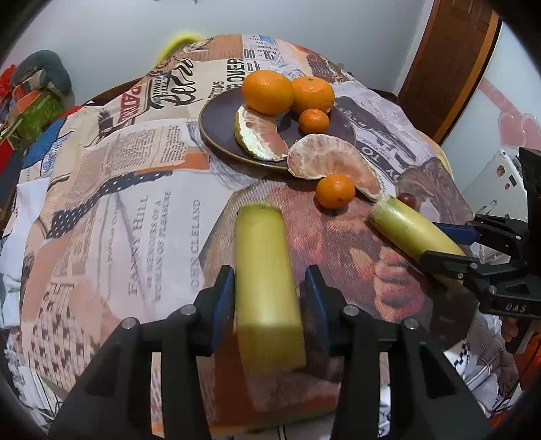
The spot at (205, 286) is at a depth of 12.8 cm.
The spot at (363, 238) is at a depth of 16.5 cm.
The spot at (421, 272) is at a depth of 14.7 cm.
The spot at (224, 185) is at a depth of 18.4 cm.
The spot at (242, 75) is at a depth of 38.6 cm.
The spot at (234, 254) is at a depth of 14.5 cm.
